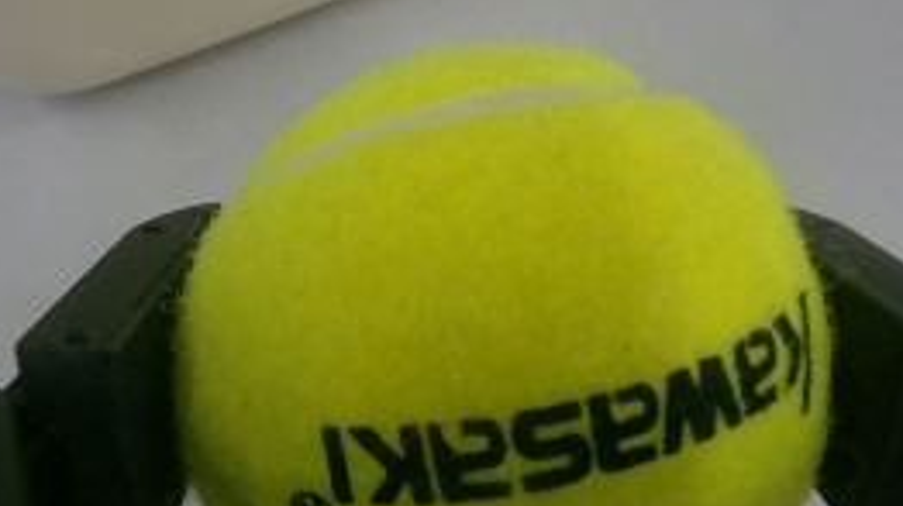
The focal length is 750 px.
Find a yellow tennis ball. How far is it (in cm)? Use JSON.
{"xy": [504, 325], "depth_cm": 6.3}
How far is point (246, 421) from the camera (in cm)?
7.1
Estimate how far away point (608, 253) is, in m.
0.065
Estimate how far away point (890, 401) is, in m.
0.076
